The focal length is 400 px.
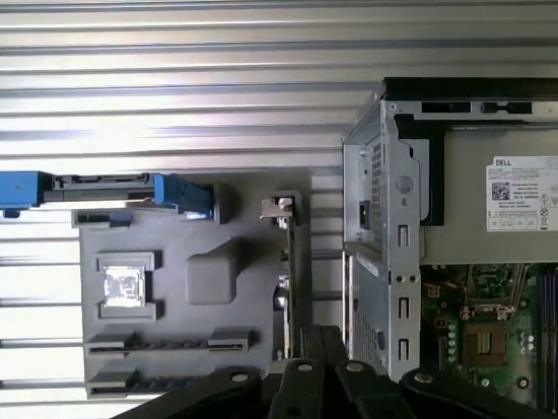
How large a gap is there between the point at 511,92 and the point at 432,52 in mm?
187

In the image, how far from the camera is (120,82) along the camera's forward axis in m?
0.385

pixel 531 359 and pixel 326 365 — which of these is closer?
pixel 326 365

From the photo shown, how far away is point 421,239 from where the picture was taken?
22.1 centimetres

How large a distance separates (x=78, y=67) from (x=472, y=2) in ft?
1.241

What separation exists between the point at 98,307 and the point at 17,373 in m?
0.112

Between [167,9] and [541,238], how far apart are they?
0.365 m

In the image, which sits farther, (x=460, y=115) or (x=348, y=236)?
(x=348, y=236)

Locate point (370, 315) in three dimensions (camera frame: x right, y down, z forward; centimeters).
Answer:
(5.9, 6.7, 25.3)

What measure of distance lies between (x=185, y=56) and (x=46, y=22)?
0.137 m

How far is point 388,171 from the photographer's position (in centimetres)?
20.8

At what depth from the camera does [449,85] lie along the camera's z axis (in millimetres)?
211

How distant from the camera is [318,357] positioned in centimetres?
12.8

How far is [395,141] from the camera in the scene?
0.683 feet

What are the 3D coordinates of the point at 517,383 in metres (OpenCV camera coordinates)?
(0.224, 0.164, 0.363)

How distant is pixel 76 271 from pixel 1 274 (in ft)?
0.240

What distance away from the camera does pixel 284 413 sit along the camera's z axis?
0.085m

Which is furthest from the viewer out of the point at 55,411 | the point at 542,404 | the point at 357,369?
the point at 55,411

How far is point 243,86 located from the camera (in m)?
0.381

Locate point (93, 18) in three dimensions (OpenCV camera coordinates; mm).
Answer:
(-176, -181, 385)

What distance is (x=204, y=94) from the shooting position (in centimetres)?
38.2

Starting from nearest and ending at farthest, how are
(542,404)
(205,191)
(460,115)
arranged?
(460,115), (205,191), (542,404)

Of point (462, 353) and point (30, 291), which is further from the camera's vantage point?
point (30, 291)
